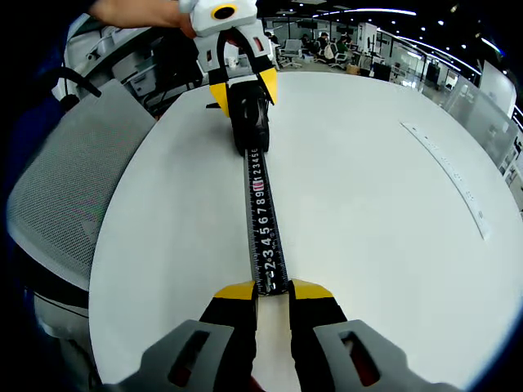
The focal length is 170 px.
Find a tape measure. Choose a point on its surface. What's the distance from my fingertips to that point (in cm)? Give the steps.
Where the fingertips would meet: pixel (273, 279), depth ≈ 12.5 cm
Tape measure: pixel (270, 271), depth ≈ 12.0 cm
Forward = object depth − fingertip depth = 12.0 − 12.5 = -0.5 cm
Right of the fingertips ≈ -0.3 cm
Down from the fingertips ≈ -0.9 cm
Distance = √(forward² + right² + down²) = √((-0.5)² + (-0.3)² + (-0.9)²) = 1.1 cm
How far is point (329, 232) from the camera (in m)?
0.148
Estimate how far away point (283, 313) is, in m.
0.110
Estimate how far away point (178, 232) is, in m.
0.160
